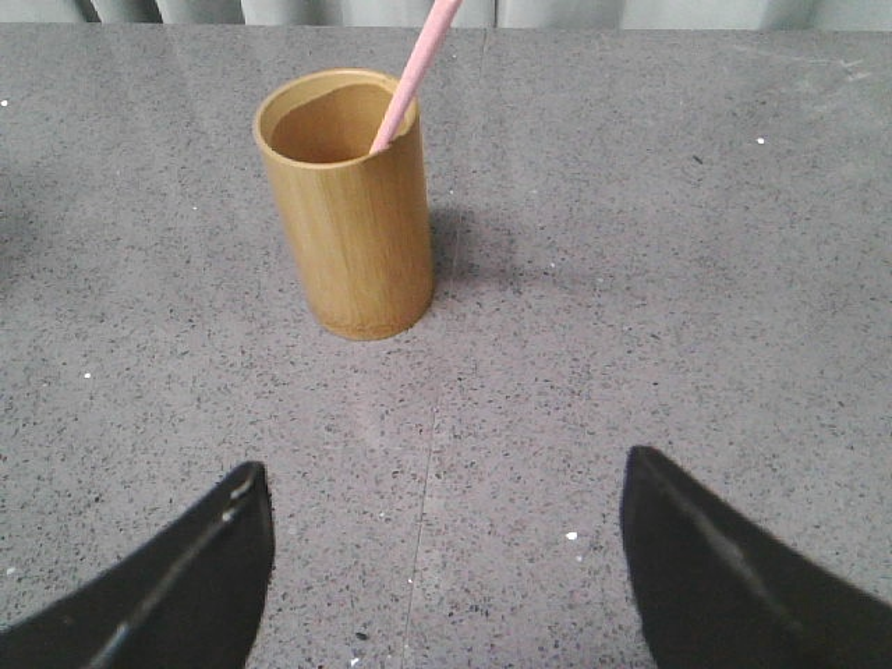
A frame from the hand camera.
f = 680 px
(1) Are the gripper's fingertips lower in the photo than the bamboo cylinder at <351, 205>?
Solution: Yes.
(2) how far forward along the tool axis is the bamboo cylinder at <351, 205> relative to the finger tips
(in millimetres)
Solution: 222 millimetres ahead.
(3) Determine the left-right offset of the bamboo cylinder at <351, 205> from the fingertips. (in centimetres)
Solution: Approximately 4.7 centimetres left.
